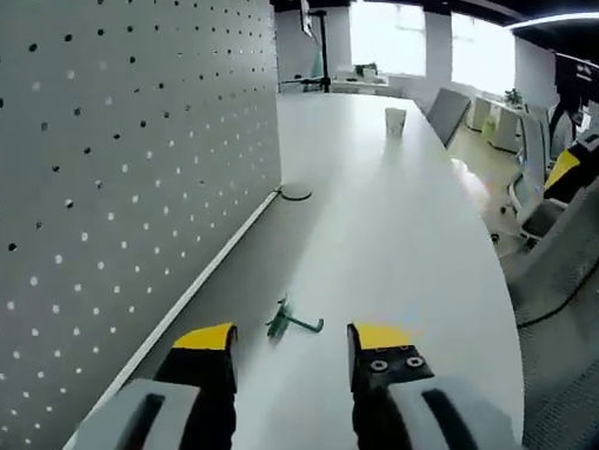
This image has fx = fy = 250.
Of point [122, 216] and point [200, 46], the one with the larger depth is point [200, 46].
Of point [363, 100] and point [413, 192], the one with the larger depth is point [363, 100].
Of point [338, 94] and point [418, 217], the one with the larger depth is point [338, 94].
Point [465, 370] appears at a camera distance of 15.4 cm.
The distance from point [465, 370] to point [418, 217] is 23.9 cm.
